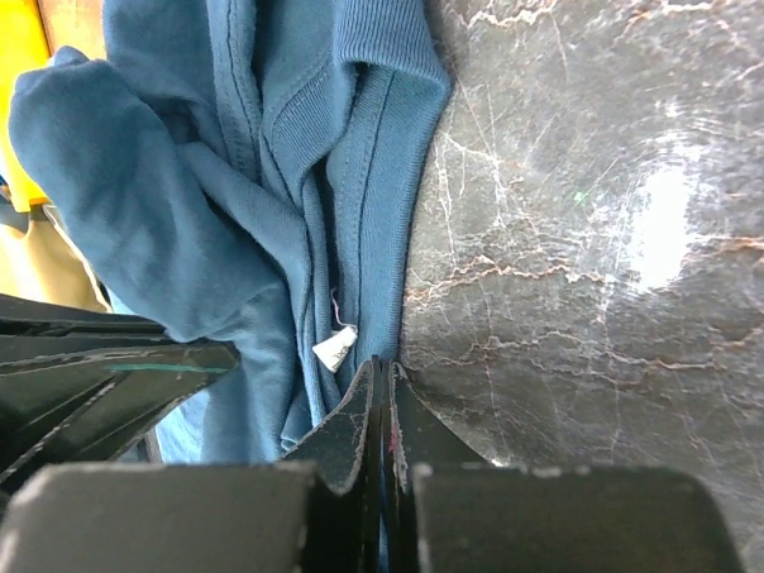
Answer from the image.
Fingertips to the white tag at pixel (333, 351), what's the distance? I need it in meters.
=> 0.017 m
